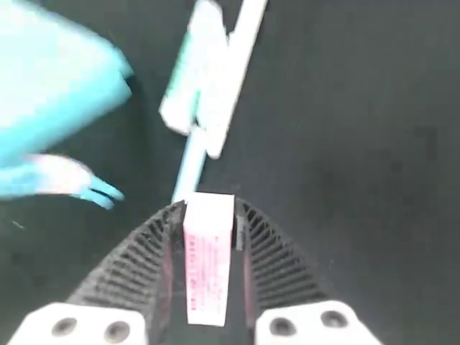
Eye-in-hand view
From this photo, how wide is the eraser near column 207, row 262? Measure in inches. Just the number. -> 0.7
